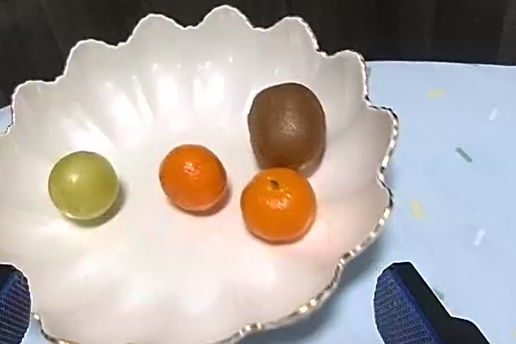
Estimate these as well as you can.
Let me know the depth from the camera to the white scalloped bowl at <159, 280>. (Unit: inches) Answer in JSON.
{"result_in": 12.2}

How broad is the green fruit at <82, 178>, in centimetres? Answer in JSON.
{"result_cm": 4.9}

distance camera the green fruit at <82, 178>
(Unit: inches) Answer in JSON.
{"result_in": 13.1}

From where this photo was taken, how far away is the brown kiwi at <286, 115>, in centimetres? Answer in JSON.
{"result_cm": 32.2}

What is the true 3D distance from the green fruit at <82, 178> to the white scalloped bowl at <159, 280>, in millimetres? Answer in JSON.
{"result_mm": 86}

